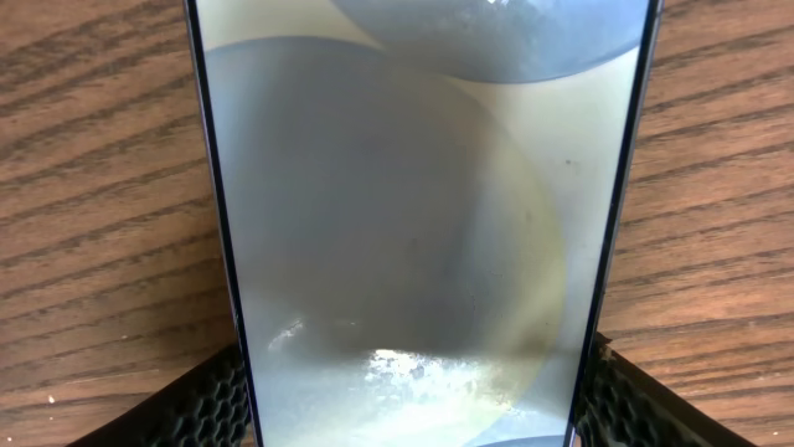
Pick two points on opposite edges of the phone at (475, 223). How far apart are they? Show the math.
Real span ≈ 7.4 cm
Opposite edges: (220, 223), (617, 223)
Span in the image = 617 - 220 = 397 px
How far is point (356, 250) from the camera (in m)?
0.076
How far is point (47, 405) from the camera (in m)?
0.103
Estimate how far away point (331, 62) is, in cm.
6.5
